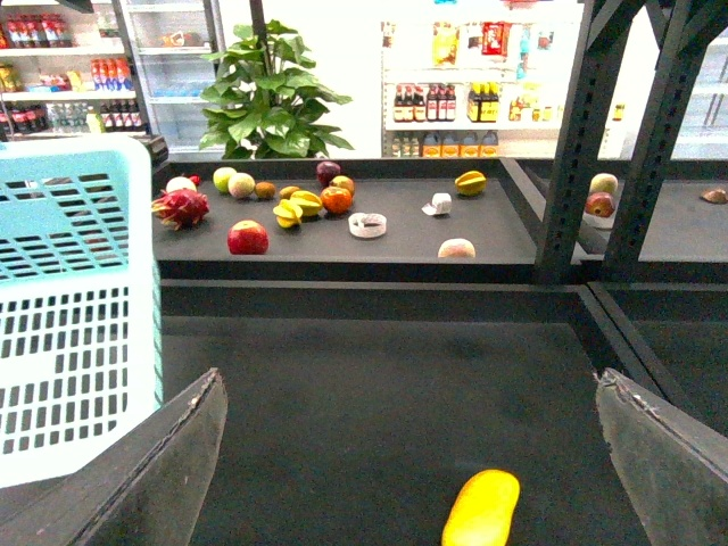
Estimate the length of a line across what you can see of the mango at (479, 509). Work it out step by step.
Physical size ≈ 6.3 cm
Endpoints: (454, 503), (512, 518)
Size in the image = √((512 − 454)² + (518 − 503)²) = 60 px
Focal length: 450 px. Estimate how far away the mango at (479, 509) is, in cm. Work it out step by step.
Depth = focal length × physical size / size in the image = 450 × 6.3 / 60 = 47.2 cm
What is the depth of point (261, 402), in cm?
67.2
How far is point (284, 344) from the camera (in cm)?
78.4
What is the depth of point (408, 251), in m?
1.06
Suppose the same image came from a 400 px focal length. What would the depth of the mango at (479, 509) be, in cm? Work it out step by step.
Depth = focal length × physical size / size in the image = 400 × 6.3 / 60 = 42.0 cm
